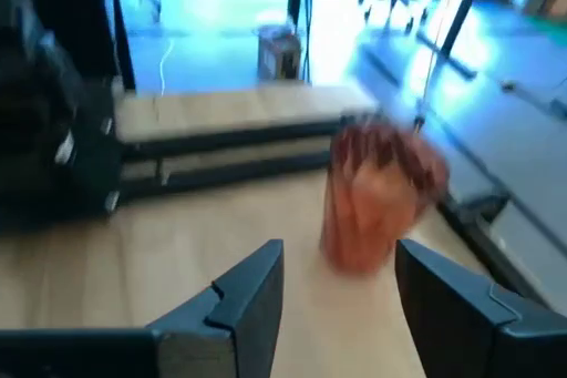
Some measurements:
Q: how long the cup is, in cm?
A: ~13.3cm
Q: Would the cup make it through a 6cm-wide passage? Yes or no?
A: no
